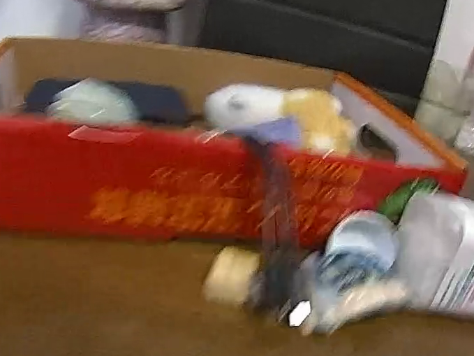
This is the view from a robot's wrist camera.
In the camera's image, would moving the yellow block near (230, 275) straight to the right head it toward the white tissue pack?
Yes
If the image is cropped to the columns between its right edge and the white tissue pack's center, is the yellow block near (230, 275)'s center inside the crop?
No
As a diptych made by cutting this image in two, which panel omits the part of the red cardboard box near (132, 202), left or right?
Right
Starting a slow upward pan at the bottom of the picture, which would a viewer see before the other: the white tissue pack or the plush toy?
The white tissue pack
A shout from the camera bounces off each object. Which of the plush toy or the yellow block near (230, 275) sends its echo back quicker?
The yellow block
